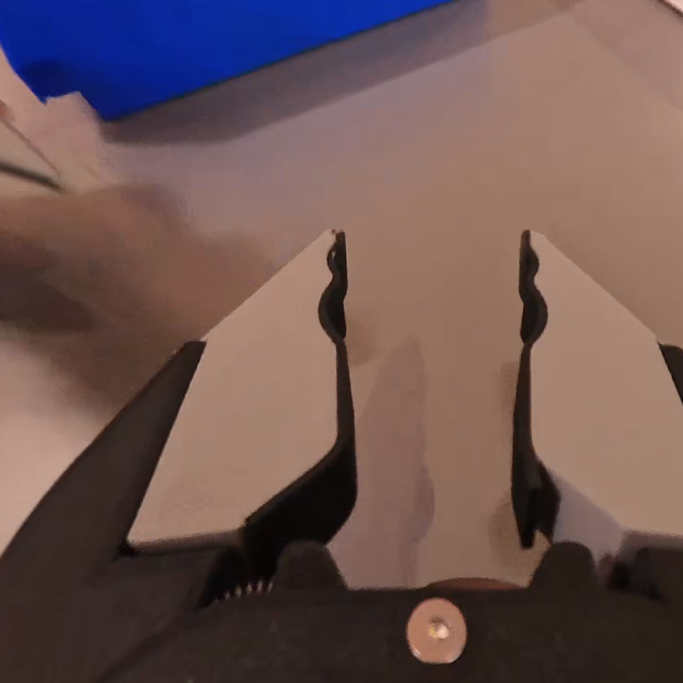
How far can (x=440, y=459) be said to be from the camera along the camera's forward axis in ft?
0.683

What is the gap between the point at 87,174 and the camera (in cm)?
30.1

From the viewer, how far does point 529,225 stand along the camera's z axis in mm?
241

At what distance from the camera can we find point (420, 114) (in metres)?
0.281

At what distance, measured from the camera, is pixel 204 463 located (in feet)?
0.254

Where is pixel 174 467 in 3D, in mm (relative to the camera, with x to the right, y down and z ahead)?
(-21, 16, 78)

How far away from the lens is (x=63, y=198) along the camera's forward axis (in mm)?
297

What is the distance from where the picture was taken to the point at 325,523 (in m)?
0.079

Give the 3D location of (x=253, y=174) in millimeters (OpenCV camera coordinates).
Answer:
(-45, -93, 283)

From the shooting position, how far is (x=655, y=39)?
0.902 ft

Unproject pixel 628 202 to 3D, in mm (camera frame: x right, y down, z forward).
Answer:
(151, -73, 235)

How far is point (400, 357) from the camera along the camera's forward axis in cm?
22.7
